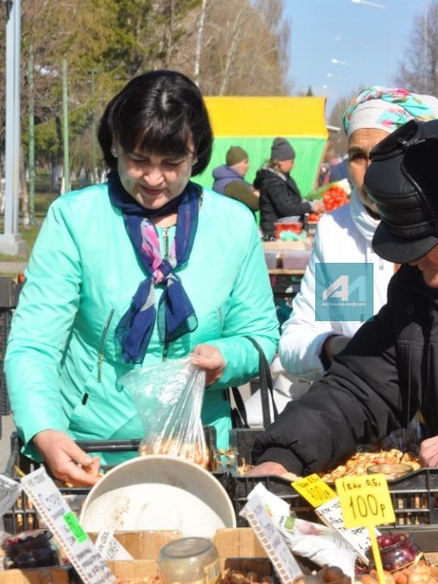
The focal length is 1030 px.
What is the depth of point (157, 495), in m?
2.613
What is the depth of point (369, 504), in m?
2.252
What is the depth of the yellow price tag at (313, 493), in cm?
239.3
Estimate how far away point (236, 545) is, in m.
2.471
